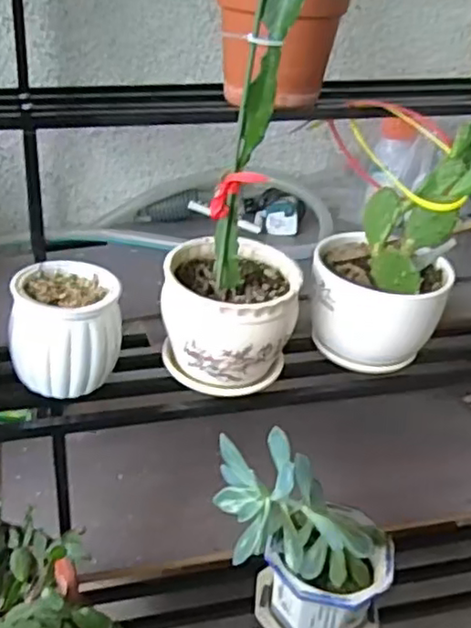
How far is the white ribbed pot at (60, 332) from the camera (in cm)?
65.2
